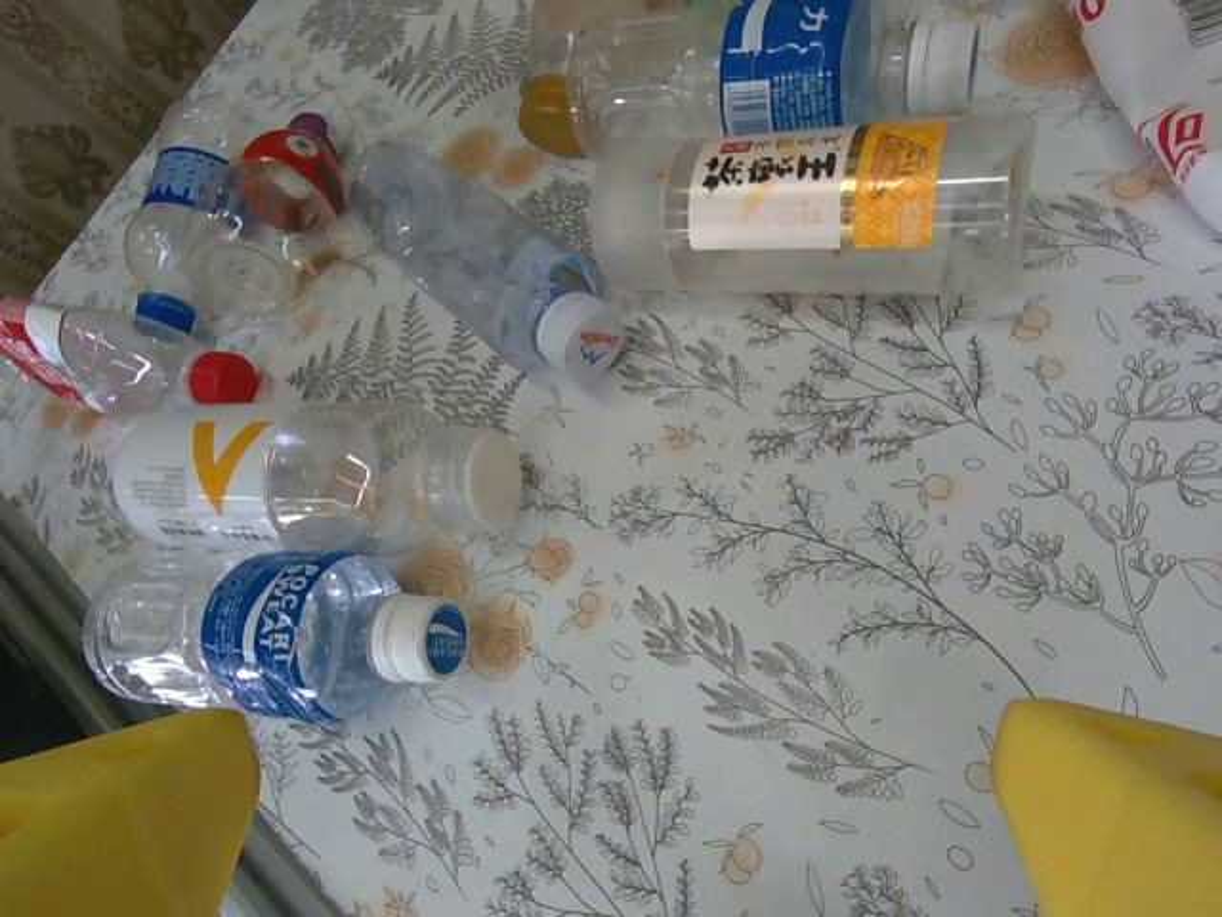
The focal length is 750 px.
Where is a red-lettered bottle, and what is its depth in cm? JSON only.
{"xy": [117, 363], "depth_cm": 41.1}
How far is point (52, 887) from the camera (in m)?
0.06
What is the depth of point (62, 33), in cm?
58.8
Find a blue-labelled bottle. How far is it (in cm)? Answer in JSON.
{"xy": [294, 635], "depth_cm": 25.7}
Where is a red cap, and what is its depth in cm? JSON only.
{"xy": [222, 377], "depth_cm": 39.0}
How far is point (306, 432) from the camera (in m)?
0.29
